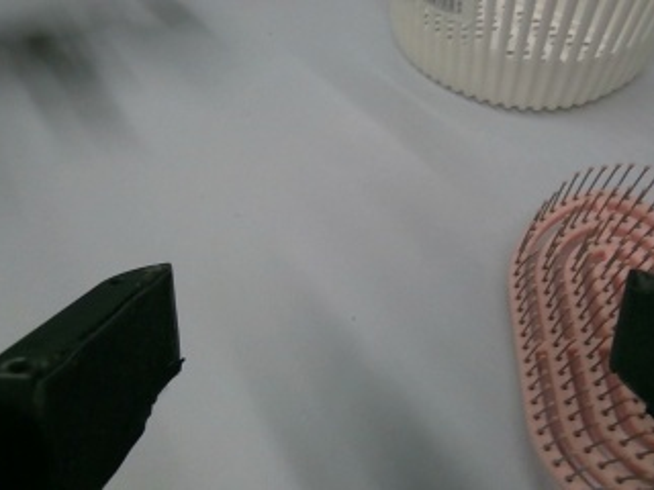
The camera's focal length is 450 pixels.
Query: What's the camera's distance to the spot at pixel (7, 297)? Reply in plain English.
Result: 21.0 centimetres, roughly.
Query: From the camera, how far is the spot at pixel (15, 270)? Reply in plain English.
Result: Around 21.9 centimetres.
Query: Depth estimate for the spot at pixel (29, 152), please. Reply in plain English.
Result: Close to 27.0 centimetres.
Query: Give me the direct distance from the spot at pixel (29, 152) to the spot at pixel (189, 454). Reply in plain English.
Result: Roughly 21.3 centimetres in a straight line.
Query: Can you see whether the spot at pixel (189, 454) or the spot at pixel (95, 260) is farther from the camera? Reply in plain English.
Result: The spot at pixel (95, 260) is deeper.
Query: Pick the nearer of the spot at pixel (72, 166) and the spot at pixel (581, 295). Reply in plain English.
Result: Closer: the spot at pixel (581, 295)
